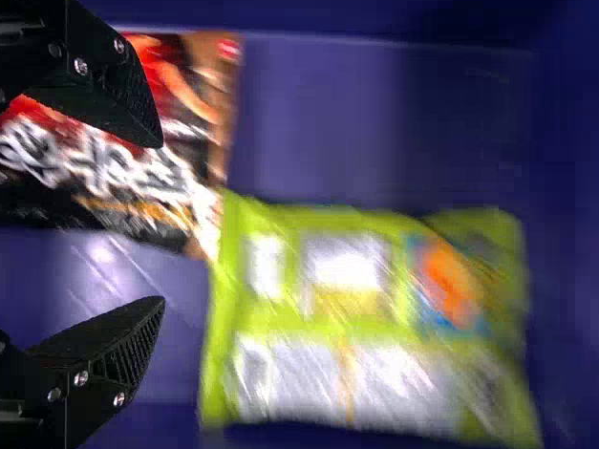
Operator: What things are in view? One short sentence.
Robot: Two black gripper fingers, a red and black package, and a yellow-green package with silvery areas are in view on a blue surface.
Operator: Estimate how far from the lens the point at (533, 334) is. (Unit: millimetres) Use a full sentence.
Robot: The depth at the point at (533, 334) is 278mm.
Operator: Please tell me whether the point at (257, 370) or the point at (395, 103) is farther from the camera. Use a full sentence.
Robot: Of the point at (257, 370) and the point at (395, 103), the one farther from the camera is the point at (395, 103).
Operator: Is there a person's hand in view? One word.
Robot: No
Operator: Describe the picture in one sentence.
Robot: A black two-fingered gripper is over a dark blue surface with two packages, one red and black and the other yellow-green and blurry.
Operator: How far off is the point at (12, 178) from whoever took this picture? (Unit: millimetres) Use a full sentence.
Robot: From the viewpoint of this photo, the point at (12, 178) is 251mm away.
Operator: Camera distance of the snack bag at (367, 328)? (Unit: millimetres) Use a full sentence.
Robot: The depth at the snack bag at (367, 328) is 258mm.
